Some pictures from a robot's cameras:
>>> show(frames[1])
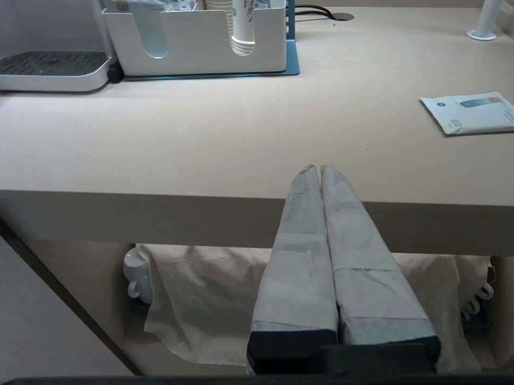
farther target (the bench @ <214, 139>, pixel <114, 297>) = pixel <114, 297>
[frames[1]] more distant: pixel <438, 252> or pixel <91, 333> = pixel <91, 333>
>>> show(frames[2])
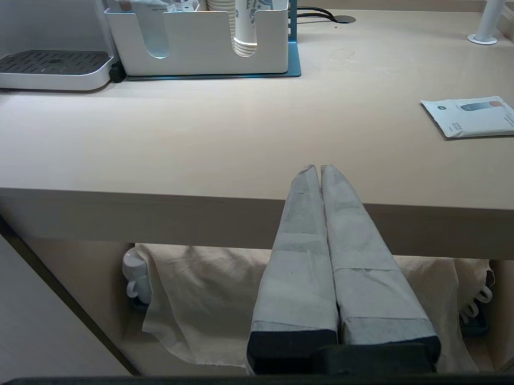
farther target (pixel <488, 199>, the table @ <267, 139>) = the table @ <267, 139>
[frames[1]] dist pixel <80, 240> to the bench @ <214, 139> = 0.232 m
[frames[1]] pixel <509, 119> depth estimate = 0.448 m
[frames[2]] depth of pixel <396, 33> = 0.724 m
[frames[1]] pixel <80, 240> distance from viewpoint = 0.500 m
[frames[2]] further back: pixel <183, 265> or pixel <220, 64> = pixel <183, 265>
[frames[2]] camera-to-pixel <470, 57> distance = 0.623 m
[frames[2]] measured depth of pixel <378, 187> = 0.386 m
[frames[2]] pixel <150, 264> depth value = 0.734 m
